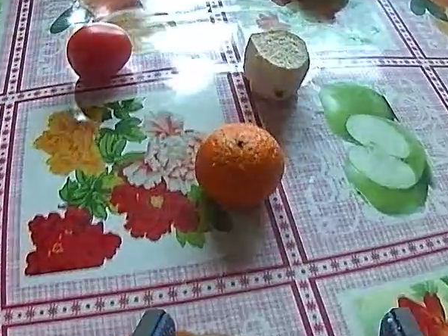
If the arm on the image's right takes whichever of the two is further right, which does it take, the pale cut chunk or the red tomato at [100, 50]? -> The pale cut chunk
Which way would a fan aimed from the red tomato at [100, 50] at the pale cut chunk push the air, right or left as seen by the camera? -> Right
